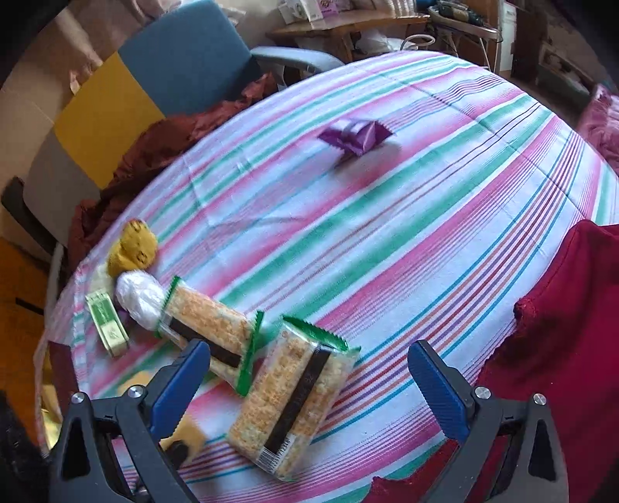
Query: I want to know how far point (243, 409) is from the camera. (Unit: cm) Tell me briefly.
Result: The distance between the lens and point (243, 409) is 13.4 cm.
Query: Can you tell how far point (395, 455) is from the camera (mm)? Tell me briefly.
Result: The camera sees point (395, 455) at a depth of 108 mm.
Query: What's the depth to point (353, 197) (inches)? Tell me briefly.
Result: Point (353, 197) appears at a camera distance of 7.6 in.
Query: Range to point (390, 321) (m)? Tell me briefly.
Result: Point (390, 321) appears at a camera distance of 0.146 m.
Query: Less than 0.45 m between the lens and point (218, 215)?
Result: yes
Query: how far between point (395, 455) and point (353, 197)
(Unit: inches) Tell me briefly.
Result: Taking depth into account, point (395, 455) and point (353, 197) are 7.7 in apart.
